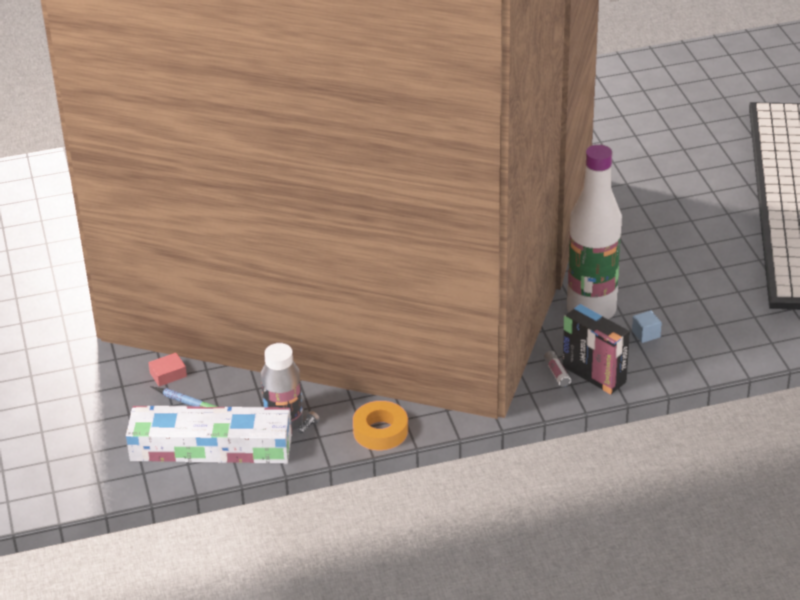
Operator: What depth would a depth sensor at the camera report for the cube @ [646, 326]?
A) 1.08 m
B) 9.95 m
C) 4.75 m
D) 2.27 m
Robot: D) 2.27 m
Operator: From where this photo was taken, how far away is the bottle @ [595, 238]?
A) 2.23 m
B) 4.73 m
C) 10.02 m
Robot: A) 2.23 m
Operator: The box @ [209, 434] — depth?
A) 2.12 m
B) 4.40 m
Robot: A) 2.12 m
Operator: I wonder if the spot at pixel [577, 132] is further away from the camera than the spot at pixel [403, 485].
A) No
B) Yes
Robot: A) No
